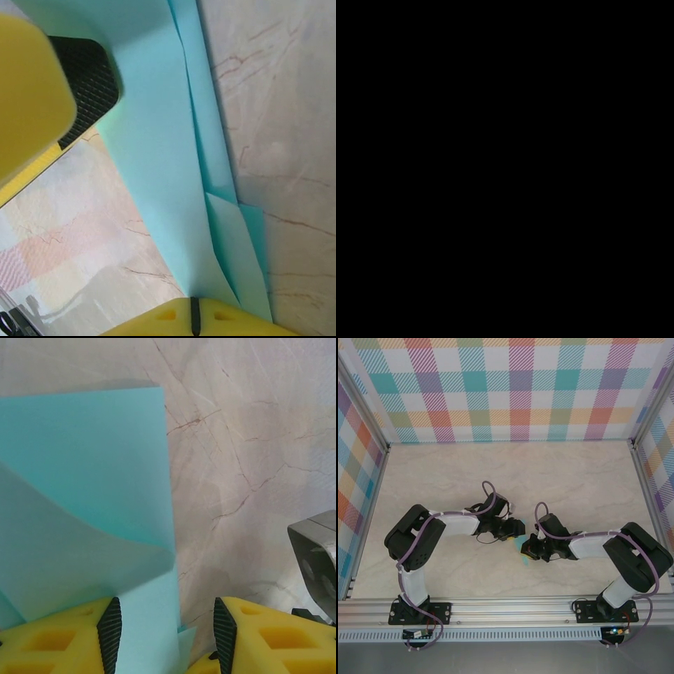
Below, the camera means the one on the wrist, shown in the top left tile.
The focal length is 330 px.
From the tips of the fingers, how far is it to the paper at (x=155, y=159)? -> 4.6 cm
